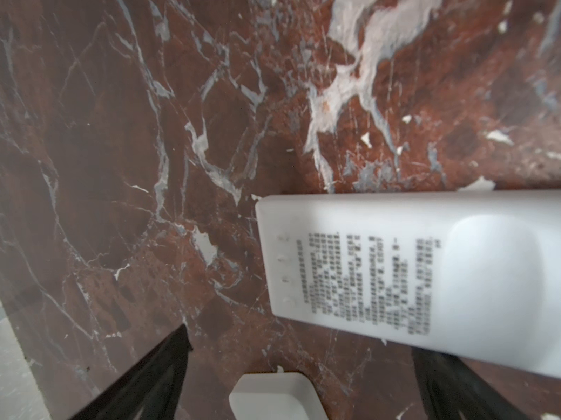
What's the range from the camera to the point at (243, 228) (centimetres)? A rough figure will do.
~12 centimetres

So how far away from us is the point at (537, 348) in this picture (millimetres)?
~57 millimetres

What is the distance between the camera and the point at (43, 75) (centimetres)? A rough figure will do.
~16 centimetres

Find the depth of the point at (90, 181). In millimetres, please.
~169 millimetres

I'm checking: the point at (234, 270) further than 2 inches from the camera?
Yes

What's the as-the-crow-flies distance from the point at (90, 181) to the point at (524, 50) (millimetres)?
~221 millimetres

